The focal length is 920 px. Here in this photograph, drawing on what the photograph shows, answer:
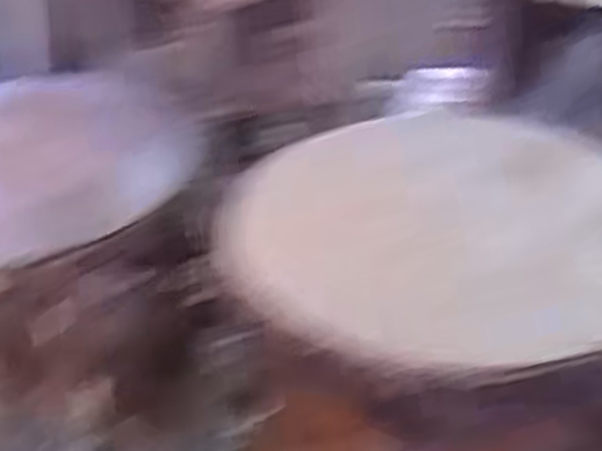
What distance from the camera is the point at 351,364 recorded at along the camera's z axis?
703 mm

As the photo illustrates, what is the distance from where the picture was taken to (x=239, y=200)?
0.867 meters

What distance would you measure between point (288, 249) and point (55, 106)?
0.431 meters

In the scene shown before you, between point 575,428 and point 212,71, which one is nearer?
point 575,428

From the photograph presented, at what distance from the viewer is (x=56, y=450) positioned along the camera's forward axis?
0.945m

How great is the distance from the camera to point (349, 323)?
73.3 cm

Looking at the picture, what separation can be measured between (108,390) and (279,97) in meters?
0.526

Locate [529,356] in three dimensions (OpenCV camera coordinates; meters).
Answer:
(0.162, 0.097, 0.704)

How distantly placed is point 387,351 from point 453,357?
1.85 inches

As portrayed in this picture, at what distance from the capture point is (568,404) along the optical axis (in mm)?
732

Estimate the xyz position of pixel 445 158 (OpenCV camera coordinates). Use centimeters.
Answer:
(13.2, -6.2, 92.6)

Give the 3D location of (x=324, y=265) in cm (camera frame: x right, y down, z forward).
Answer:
(1.6, 3.6, 80.5)

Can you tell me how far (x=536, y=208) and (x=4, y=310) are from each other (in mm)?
494

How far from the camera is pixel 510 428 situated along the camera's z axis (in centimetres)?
73.7

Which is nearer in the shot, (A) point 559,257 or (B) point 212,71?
(A) point 559,257

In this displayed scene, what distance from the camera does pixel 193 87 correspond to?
1284mm

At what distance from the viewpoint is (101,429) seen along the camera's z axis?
0.965m

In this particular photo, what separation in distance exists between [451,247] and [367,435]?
0.182 metres

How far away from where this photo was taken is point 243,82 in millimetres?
1310

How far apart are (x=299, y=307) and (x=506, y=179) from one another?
0.882 feet
